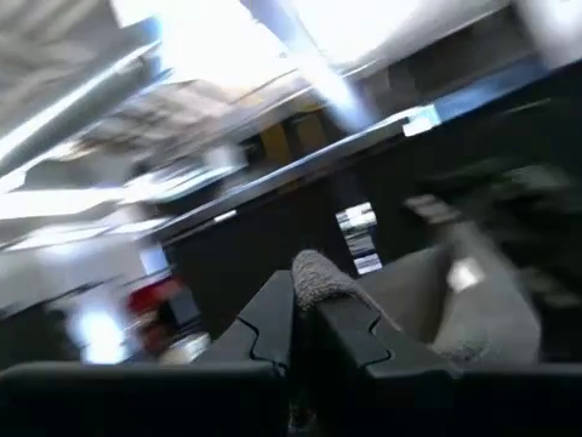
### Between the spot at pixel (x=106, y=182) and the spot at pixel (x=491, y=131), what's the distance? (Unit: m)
around 3.64 m

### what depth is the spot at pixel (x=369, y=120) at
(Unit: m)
around 3.64 m

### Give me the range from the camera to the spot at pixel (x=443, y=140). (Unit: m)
around 1.16 m

